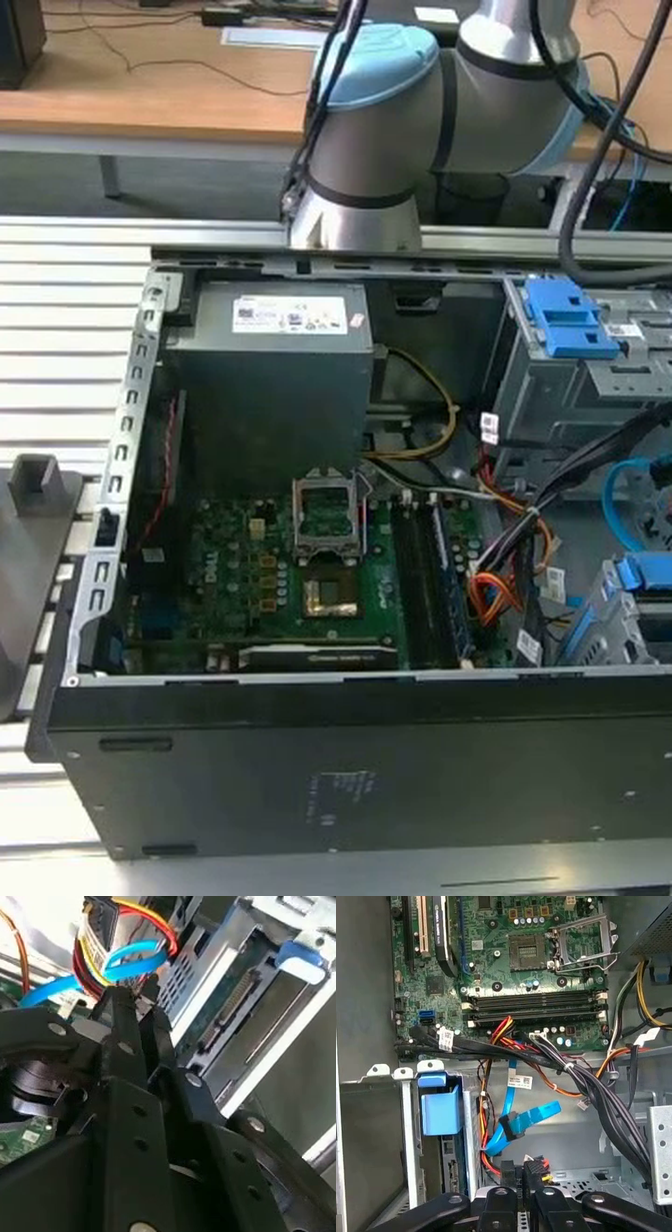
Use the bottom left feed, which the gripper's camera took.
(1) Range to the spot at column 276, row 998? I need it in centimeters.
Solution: Looks like 18.1 cm.
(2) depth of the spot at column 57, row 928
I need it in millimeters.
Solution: About 303 mm.
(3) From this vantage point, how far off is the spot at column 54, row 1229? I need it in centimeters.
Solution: 6.5 cm, roughly.
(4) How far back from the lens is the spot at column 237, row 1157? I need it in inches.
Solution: 3.9 in from the camera.
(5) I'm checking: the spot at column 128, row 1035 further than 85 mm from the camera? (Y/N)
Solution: Y.
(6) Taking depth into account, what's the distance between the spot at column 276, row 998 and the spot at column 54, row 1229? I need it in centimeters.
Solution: 13.8 cm
